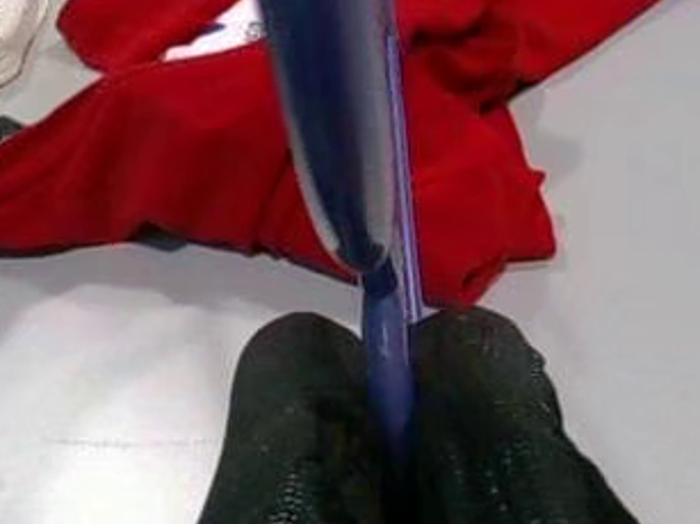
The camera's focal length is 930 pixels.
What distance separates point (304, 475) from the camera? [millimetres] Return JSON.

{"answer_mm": 66}

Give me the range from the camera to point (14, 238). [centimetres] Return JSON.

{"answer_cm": 30.4}

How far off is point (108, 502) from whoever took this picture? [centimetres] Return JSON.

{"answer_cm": 23.3}

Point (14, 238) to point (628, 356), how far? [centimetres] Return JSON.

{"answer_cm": 19.7}

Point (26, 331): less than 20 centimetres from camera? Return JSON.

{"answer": false}

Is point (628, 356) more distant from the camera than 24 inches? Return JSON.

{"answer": false}

